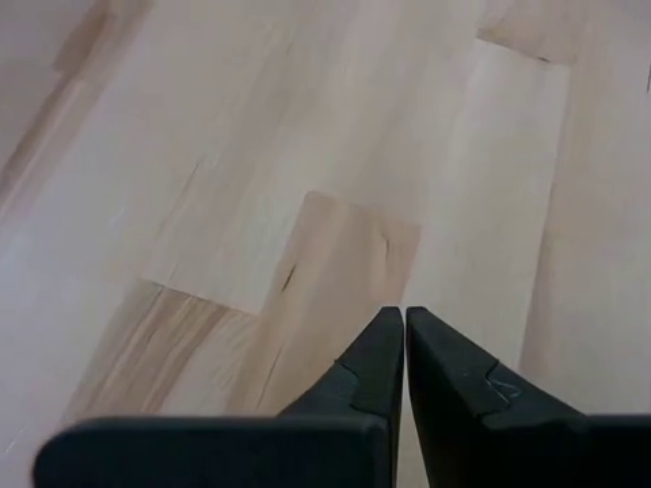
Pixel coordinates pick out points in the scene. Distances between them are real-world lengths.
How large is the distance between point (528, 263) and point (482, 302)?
2.4 cm

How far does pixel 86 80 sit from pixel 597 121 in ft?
0.670

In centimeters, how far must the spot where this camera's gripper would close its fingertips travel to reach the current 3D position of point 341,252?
5.1

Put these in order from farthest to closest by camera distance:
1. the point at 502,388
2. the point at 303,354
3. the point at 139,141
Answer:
1. the point at 139,141
2. the point at 303,354
3. the point at 502,388

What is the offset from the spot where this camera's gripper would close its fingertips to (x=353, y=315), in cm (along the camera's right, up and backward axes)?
(-1.0, -0.4, -3.9)

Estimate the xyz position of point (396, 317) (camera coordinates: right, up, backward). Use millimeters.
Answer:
(16, -16, -96)

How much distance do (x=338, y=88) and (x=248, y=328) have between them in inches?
3.91

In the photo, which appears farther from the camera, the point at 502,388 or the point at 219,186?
the point at 219,186

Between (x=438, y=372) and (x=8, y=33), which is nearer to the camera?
(x=438, y=372)

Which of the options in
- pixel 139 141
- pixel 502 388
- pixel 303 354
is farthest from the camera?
pixel 139 141

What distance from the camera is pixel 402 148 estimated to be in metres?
0.167

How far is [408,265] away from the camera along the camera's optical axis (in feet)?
0.501

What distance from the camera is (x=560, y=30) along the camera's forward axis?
187 millimetres

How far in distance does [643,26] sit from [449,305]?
0.165 meters

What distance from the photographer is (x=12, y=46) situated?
0.181 m

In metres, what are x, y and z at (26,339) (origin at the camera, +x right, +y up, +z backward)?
(-0.094, -0.030, -0.146)

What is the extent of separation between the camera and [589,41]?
0.608 ft

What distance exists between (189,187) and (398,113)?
84mm

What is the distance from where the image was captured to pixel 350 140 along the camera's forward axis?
169 millimetres

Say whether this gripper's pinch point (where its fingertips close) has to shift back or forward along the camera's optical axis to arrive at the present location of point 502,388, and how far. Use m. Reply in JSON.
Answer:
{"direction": "back", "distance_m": 0.046}

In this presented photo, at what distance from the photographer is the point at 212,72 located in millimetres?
178

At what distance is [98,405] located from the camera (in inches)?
5.48

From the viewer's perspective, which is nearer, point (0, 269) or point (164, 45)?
point (0, 269)

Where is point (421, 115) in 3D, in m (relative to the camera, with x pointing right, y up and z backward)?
(0.038, 0.051, -0.172)

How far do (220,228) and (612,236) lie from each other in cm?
14.4

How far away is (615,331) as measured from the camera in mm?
144

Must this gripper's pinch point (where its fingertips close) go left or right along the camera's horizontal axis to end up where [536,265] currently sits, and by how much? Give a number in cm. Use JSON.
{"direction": "right", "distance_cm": 5.6}
